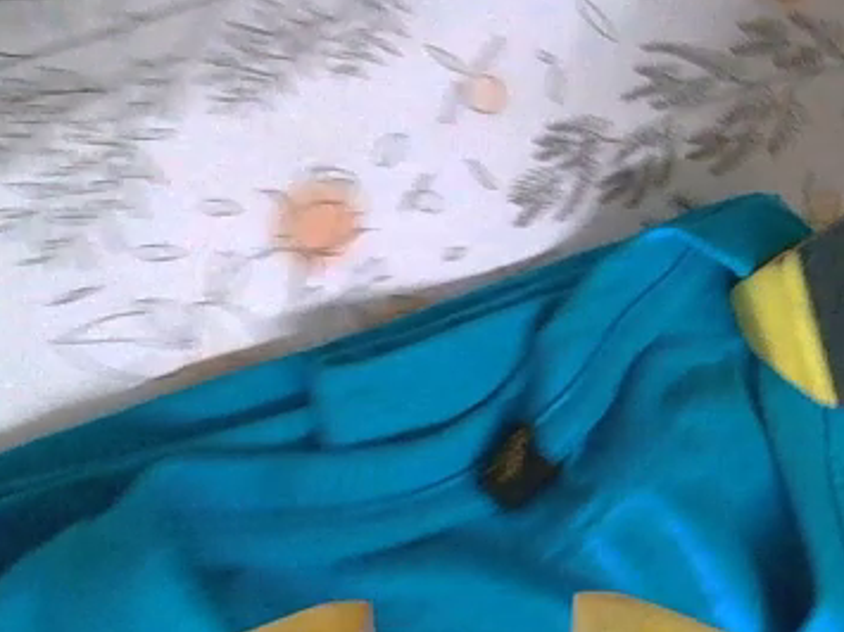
Which half, top or bottom, does the blue cloth at (120,542) occupy after the frame is given a three-quarter turn clockwise? -> bottom
Scanning sideways across the image, starting from which edge, right or left, would the blue cloth at (120,542) turn up sooner? -> left
